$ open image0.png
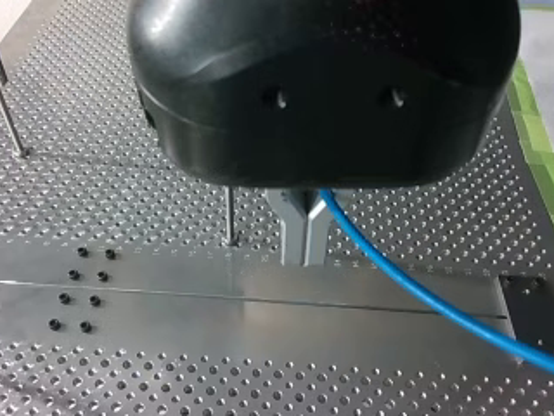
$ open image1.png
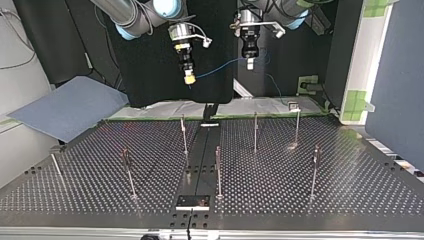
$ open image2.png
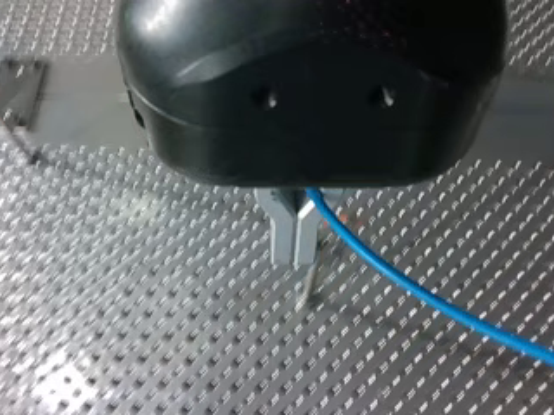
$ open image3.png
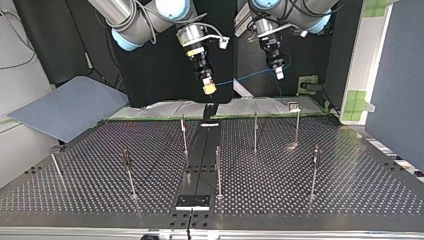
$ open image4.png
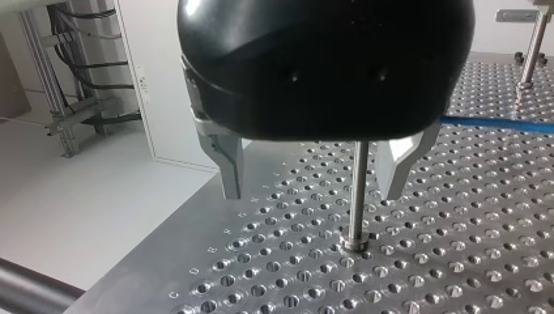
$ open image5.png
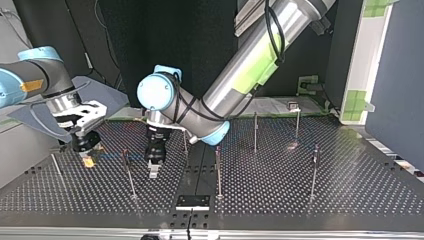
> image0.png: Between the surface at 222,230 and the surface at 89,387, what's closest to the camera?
the surface at 89,387
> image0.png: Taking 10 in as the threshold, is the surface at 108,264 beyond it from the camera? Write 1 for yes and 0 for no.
1
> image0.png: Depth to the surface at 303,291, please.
21.5 in
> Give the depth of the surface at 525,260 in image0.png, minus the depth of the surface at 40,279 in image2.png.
4.6 in
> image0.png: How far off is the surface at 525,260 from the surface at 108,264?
17.9 in
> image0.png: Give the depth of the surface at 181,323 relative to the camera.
20.2 in
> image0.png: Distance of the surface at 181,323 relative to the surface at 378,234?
9.6 in
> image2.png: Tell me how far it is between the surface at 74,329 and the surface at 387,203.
12.2 in
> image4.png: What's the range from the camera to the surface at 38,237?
54.2 in
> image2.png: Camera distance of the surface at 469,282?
18.9 in
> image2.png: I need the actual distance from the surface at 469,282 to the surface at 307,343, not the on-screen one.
6.2 in
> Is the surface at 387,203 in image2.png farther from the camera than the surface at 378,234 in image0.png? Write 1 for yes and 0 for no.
0
